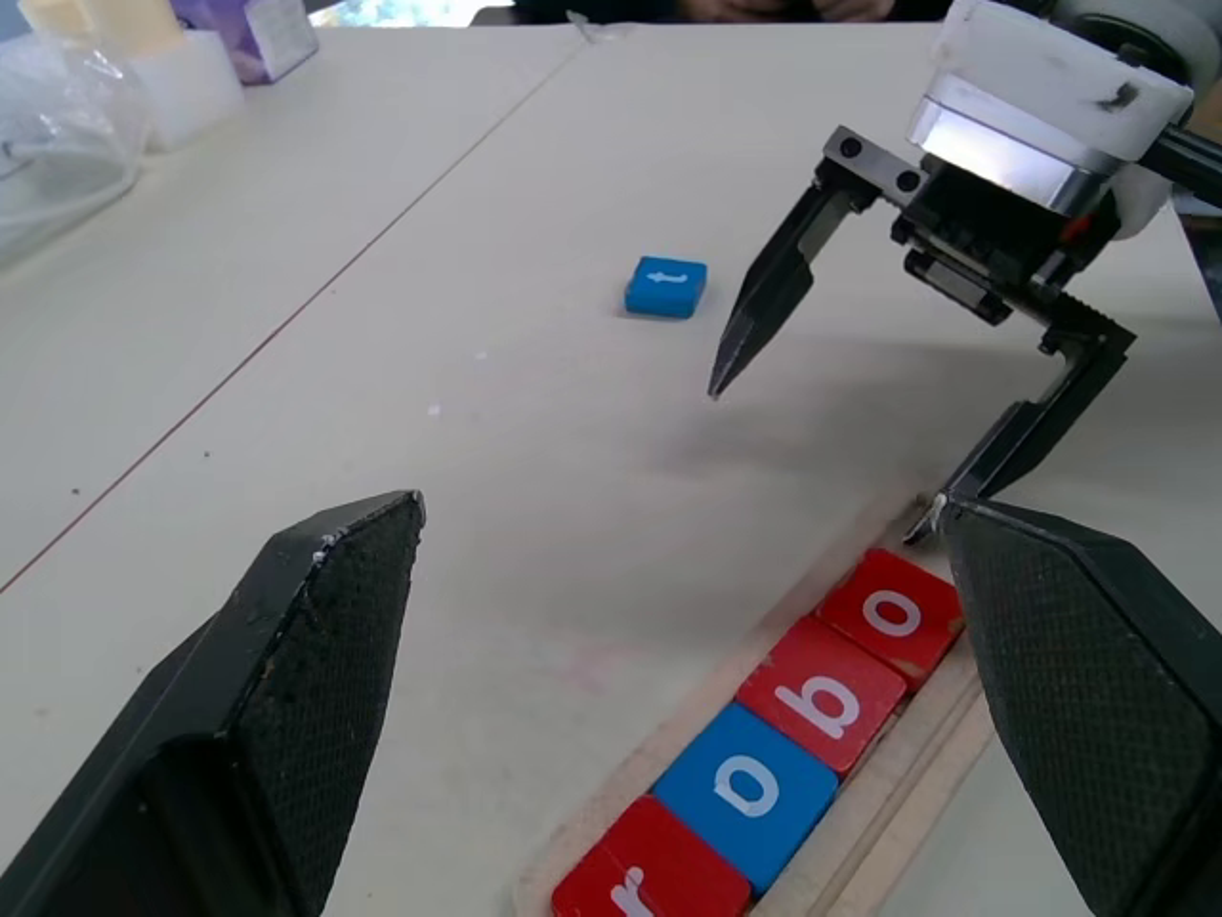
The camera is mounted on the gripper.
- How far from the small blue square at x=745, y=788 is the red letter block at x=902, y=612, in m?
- Straight line: 0.067 metres.
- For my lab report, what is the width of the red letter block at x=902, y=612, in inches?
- Probably around 1.2 inches.
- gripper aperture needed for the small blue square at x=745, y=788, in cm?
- Approximately 3.2 centimetres.
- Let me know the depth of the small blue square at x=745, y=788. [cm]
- Roughly 17.1 centimetres from the viewpoint.
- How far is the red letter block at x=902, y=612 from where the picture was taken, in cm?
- That's 20.3 centimetres.
